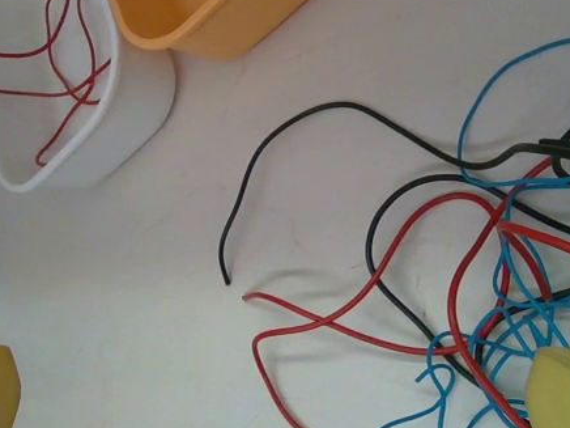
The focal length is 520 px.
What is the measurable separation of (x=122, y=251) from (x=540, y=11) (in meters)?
0.311

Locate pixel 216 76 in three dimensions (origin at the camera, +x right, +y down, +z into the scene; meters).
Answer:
(-0.047, -0.094, 0.347)

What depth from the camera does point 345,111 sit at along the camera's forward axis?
11.29 inches

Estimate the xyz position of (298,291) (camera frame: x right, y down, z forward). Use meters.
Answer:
(0.007, 0.043, 0.295)

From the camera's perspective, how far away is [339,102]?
287 mm

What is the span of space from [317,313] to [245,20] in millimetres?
170

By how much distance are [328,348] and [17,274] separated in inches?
13.28

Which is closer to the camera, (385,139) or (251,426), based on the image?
(385,139)

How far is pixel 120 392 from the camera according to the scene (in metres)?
0.373

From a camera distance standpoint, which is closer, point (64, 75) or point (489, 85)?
point (489, 85)

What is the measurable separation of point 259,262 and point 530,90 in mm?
171

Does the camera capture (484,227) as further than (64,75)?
No

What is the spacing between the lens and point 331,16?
0.973 ft

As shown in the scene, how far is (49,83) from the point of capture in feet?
1.510

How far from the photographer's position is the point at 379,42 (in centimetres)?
27.8

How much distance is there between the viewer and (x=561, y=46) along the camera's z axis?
22.7cm

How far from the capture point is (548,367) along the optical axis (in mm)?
91

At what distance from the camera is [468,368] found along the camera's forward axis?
0.785 ft

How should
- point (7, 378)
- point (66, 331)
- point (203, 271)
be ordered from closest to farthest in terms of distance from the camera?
point (7, 378), point (203, 271), point (66, 331)

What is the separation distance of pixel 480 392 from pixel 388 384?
0.044 m

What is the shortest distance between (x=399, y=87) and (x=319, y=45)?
60mm

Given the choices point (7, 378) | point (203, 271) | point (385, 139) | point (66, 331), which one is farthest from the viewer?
point (66, 331)

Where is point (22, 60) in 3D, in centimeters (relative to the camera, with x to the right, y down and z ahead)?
(-24.1, -14.1, 45.5)
